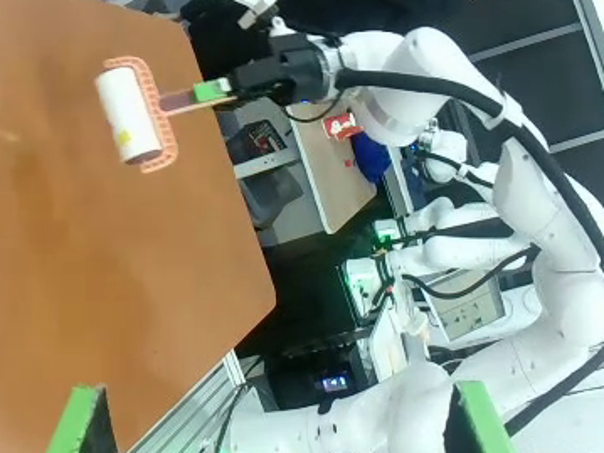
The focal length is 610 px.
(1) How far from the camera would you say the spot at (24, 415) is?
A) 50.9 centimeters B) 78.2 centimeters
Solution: A
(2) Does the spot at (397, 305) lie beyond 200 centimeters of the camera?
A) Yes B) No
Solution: A
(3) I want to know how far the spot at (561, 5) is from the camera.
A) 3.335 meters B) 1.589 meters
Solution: A
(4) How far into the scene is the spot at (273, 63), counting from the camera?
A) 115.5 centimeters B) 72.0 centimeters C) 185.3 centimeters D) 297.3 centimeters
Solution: B
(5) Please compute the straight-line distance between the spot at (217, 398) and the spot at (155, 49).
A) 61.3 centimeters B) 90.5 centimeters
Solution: A
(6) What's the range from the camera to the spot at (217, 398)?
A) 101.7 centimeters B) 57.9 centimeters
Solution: A
